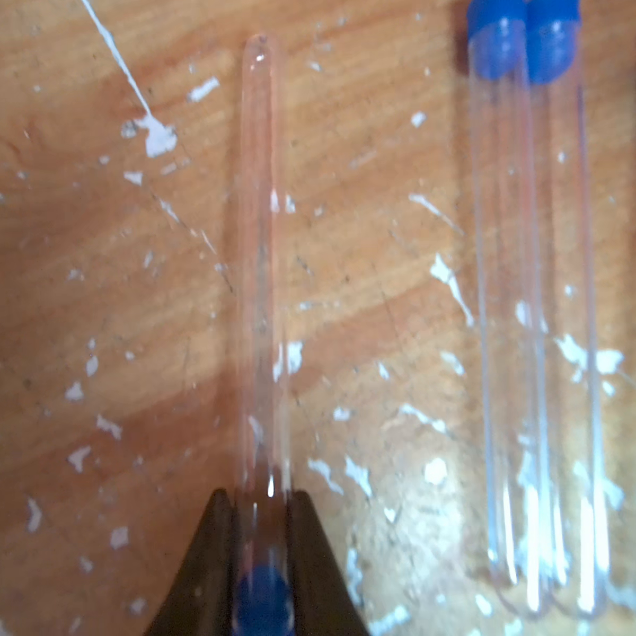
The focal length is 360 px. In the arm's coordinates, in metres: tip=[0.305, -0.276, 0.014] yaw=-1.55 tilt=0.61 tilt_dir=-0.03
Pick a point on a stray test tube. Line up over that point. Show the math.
Stray test tube: pixel (579, 564)
Where the gripper would land: (265, 507)
Error right in the image ≈ 0.086 m
Error up in the image ≈ -0.016 m
Image right, in the arm's axes = (cos(yaw), sin(yaw)) = (cos(-1.55), sin(-1.55)) = (0.021, -1.000)
Image up, in the arm's axes = (-sin(yaw), cos(yaw)) = (1.000, 0.021)
Move = error right × image right + error up × image up = 0.086 × (0.021, -1.000) + (-0.016) × (1.000, 0.021) = (-0.014, -0.086) m
New position = tip + move = (0.305, -0.276) + (-0.014, -0.086) = (0.291, -0.362) m
Length of the move = √((-0.014)² + (-0.086)²) = 0.087 m
Lined up before moving (within 0.02 m)? 0.087 ≥ 0.02, so no
